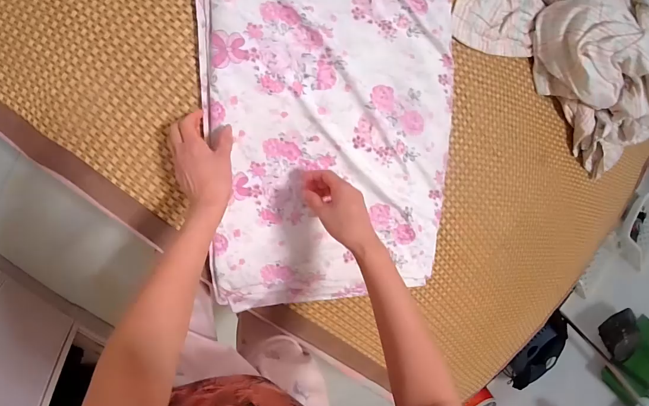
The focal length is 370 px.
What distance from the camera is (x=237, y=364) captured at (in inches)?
19.86

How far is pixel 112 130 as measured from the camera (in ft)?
1.512

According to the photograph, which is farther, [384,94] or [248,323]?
[248,323]

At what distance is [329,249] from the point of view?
604mm

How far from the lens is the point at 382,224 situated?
2.029 ft

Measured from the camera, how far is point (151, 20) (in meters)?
0.430

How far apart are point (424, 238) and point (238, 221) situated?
0.332 m

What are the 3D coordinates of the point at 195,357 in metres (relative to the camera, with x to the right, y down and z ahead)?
(-0.189, 0.234, 0.490)

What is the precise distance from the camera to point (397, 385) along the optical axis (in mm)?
366

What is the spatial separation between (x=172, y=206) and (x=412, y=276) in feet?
1.439

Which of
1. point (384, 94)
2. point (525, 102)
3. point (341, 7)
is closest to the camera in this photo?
point (341, 7)

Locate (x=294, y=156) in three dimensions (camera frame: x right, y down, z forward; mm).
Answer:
(-44, -70, 544)

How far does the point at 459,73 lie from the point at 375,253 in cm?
39.1

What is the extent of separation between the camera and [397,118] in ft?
1.854

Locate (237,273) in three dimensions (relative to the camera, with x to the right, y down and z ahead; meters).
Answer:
(-0.136, 0.111, 0.556)

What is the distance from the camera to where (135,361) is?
0.262 m

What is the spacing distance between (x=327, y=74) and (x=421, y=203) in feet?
0.895

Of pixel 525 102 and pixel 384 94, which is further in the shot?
pixel 525 102

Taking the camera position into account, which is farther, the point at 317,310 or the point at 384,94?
the point at 317,310

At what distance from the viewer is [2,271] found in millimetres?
823

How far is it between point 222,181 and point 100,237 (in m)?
0.770

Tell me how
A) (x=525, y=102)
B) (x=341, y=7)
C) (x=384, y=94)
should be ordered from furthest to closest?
(x=525, y=102) → (x=384, y=94) → (x=341, y=7)

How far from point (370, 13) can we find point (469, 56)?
21.8 centimetres
